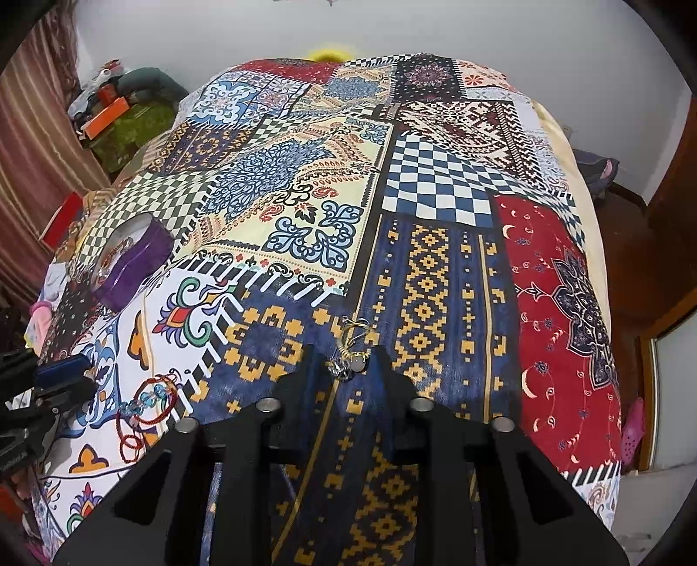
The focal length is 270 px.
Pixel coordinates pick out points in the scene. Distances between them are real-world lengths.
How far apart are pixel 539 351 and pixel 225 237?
19.8 cm

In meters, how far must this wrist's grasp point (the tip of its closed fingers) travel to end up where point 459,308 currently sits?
0.07

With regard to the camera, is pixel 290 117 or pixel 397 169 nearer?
pixel 397 169

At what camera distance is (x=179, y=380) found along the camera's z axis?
11.3 cm

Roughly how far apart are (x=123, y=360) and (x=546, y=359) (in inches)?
9.49

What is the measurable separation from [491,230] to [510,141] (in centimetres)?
26.7

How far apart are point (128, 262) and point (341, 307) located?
0.643ft

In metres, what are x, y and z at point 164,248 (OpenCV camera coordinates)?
(-0.161, -0.036, 0.208)

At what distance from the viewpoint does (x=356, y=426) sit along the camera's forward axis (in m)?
0.10

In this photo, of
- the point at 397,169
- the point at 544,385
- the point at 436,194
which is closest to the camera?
the point at 544,385

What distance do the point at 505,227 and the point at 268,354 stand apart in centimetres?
17.4

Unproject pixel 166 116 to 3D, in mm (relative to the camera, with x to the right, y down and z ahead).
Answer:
(-1056, -1046, 1131)

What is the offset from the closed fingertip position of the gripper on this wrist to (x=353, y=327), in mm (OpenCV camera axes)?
(6, -16, 6)

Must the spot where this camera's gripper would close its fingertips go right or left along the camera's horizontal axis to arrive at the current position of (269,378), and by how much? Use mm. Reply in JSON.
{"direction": "left", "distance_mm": 33}

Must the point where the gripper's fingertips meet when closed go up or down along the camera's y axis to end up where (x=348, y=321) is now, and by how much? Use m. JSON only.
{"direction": "up", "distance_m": 0.019}

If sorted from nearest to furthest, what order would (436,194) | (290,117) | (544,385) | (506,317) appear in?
(544,385), (506,317), (436,194), (290,117)

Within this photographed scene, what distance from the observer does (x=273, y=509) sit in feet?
0.26

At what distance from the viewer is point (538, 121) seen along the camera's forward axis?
0.29 meters

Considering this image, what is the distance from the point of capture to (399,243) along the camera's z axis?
0.542 ft

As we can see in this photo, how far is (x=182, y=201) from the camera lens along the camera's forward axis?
24.5 cm

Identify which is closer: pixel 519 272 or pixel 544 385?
pixel 544 385

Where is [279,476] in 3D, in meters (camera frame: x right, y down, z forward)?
(-0.025, 0.077, 0.088)

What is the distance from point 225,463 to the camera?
2.09 inches

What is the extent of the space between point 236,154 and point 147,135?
4.474 feet

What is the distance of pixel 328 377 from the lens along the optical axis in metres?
0.12

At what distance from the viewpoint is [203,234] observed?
0.691 ft

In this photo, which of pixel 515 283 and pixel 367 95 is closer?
pixel 515 283
